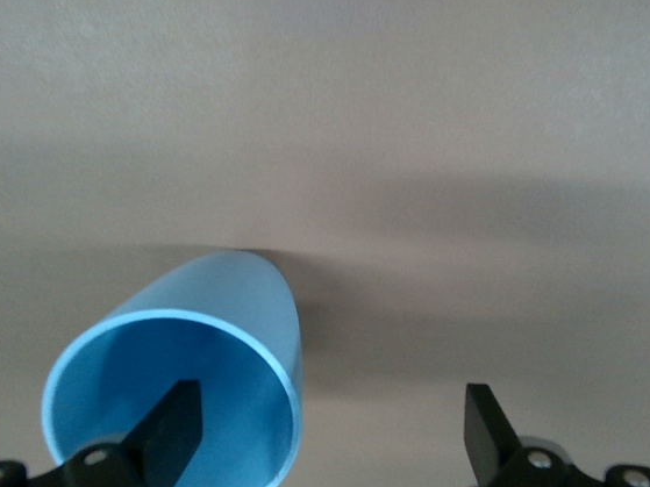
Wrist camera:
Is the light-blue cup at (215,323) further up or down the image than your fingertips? up
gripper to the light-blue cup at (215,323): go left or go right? left
